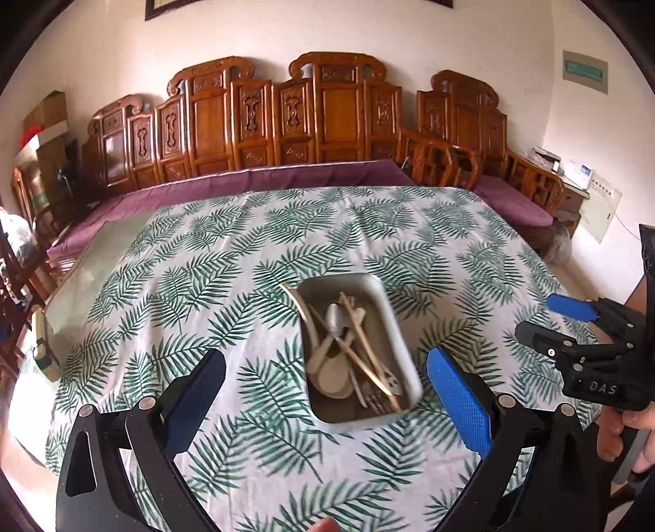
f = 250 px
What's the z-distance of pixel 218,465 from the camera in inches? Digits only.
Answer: 8.3
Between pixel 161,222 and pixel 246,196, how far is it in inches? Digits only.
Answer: 10.7
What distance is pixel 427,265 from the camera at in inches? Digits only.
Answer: 18.6
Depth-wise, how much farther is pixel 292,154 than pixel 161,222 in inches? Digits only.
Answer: 24.4
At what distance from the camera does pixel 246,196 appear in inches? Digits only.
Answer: 27.2
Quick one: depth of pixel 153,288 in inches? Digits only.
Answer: 16.3
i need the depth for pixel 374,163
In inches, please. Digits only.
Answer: 47.8
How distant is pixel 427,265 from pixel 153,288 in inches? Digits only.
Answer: 21.6
